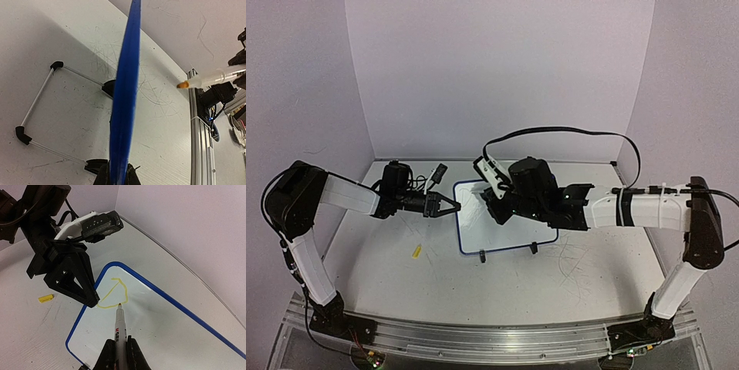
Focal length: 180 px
Q: So how far away from us is the whiteboard at pixel (125, 89) in this picture?
A: 1.9 in
Q: Estimate the true distance between pixel (77, 160) and the whiteboard at pixel (125, 89).
A: 8.3 in
Q: what depth is pixel (204, 26) at
A: 24.6 in
Q: Which sits further from the lens, pixel (160, 150) or pixel (137, 160)?
A: pixel (160, 150)
Q: Which is the more distant of pixel (77, 160) and pixel (82, 102)?
A: pixel (82, 102)
Q: How far is pixel (221, 121) from me, looking through this camera?
A: 27.3 in
